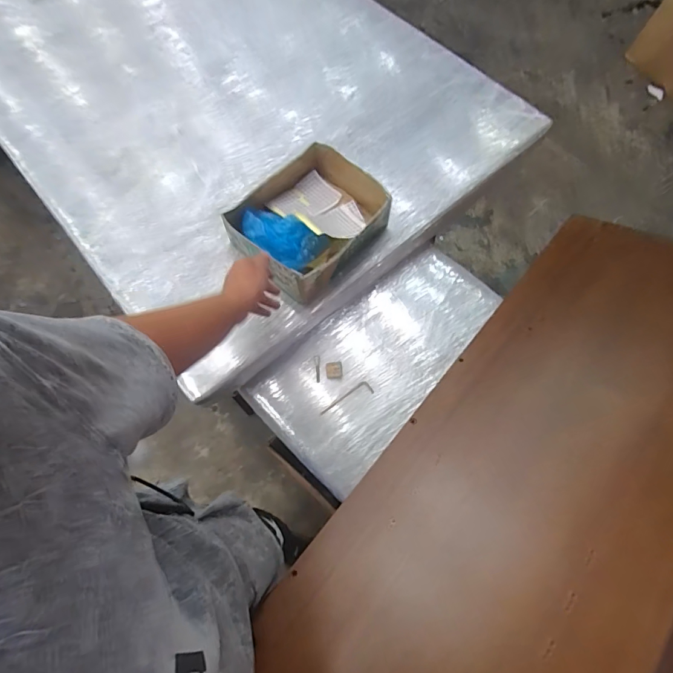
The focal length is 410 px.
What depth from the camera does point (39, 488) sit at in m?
0.172

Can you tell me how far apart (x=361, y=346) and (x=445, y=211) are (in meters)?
0.347

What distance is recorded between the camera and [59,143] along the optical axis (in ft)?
3.262

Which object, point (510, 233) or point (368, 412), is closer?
point (368, 412)

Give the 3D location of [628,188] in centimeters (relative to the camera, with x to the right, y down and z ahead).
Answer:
(147.6, -74.7, 216.7)

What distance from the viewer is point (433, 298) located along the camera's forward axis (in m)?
0.891

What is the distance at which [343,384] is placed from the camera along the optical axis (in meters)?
0.816

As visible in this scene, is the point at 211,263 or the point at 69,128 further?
the point at 69,128

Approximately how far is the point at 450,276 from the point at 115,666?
0.873 metres

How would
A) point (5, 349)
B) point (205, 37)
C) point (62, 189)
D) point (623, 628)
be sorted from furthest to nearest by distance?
point (205, 37) > point (62, 189) > point (623, 628) > point (5, 349)

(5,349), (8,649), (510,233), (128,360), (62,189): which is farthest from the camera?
(510,233)

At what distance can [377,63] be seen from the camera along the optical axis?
41.27 inches

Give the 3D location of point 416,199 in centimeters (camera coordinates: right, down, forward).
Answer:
(17.3, -29.7, 90.8)

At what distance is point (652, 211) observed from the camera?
6.946 feet

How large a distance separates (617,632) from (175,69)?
1.429 m

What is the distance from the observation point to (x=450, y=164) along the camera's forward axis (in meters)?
0.938

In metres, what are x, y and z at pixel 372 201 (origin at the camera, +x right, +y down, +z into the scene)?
(0.077, -0.294, 0.906)

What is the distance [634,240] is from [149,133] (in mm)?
1157

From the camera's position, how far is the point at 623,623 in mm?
555

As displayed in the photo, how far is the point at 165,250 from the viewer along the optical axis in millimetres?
839

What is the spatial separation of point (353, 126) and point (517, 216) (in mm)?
1749

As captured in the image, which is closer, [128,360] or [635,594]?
[128,360]

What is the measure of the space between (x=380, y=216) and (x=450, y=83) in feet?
1.681
